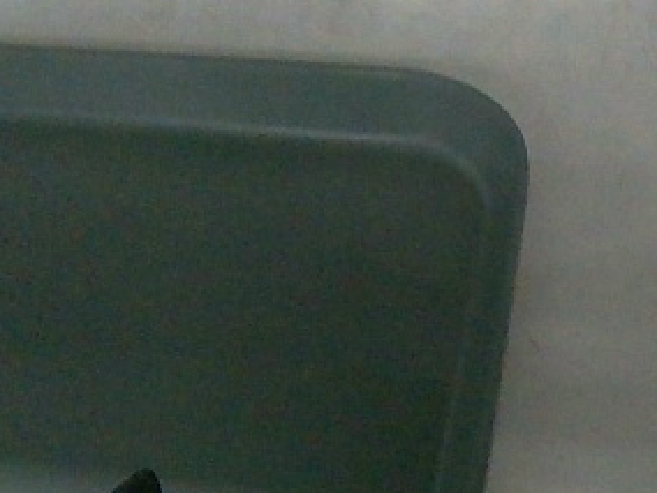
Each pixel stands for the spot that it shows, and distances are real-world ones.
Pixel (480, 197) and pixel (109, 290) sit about 9cm from each other.
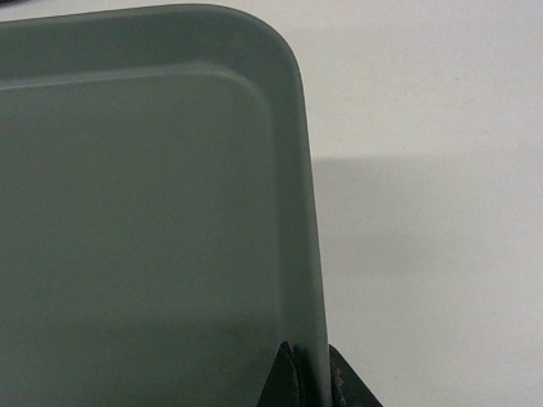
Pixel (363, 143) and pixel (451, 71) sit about 7cm from each other.
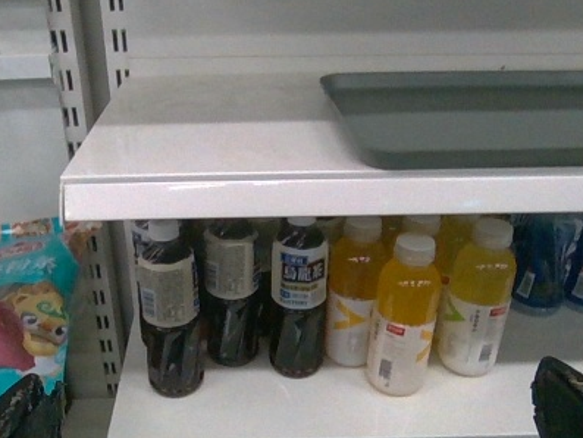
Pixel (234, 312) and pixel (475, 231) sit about 28cm from each other.
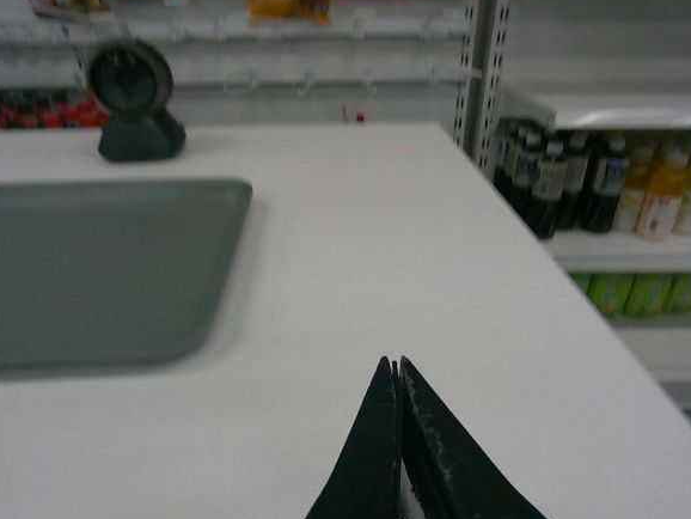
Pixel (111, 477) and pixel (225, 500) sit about 5cm from each other.
